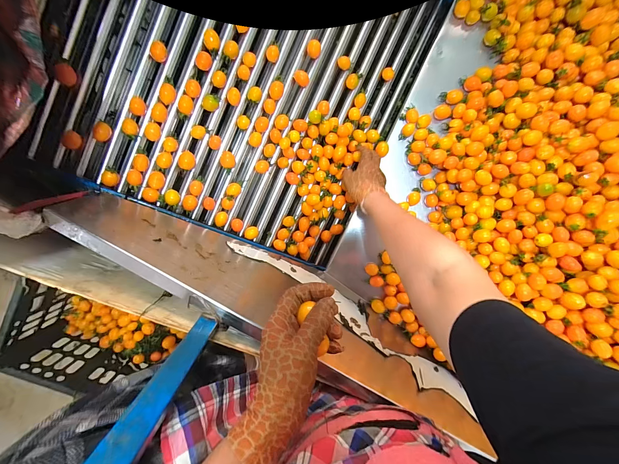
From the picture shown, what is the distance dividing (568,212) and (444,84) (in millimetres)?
314

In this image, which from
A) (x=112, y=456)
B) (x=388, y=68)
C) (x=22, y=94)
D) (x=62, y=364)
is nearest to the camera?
(x=112, y=456)

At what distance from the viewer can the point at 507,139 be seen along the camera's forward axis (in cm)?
48.1

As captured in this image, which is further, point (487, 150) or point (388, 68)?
point (388, 68)

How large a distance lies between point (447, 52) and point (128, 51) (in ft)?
1.85

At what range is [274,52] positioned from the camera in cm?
47.6

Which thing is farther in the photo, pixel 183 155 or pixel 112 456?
pixel 183 155

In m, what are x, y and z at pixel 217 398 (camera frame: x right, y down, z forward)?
(-0.112, 0.202, 0.324)

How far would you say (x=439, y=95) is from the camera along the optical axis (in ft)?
1.71

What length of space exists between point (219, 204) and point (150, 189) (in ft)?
0.39

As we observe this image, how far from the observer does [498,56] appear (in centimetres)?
50.5

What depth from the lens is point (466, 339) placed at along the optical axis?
0.660 feet

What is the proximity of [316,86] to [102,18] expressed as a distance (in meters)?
0.35

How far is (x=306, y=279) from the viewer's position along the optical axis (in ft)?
1.72

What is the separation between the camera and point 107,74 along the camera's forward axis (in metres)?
0.42

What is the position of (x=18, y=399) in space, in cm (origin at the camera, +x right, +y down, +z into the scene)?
(-132.8, 76.4, 121.6)

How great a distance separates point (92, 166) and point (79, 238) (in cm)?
15.7

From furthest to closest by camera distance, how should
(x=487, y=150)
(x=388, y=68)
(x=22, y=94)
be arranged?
(x=388, y=68)
(x=487, y=150)
(x=22, y=94)

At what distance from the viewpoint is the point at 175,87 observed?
1.449ft

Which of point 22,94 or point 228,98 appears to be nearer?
point 22,94

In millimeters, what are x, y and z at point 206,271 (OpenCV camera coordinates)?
(-154, 59, 400)

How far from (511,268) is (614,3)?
472 millimetres

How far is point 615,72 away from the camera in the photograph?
0.43 meters
